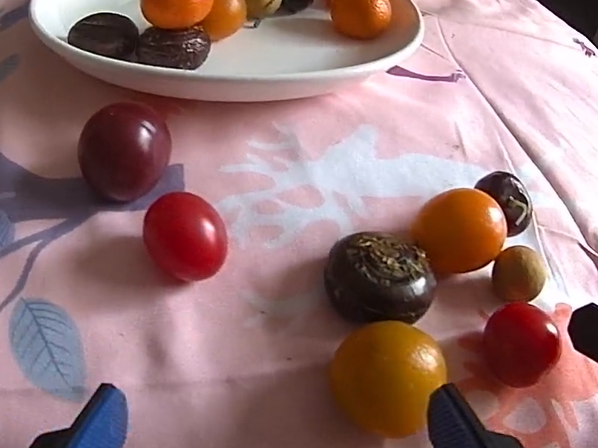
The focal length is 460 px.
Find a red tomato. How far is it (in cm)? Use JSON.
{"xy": [185, 235], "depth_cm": 15.2}
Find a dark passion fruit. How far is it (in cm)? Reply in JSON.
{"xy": [380, 278], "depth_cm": 15.3}
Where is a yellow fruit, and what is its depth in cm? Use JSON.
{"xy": [389, 378], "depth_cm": 12.7}
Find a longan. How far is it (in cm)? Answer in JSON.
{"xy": [518, 274], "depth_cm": 16.6}
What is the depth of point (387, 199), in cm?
20.4
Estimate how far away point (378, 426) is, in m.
0.130
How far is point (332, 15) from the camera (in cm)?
26.7
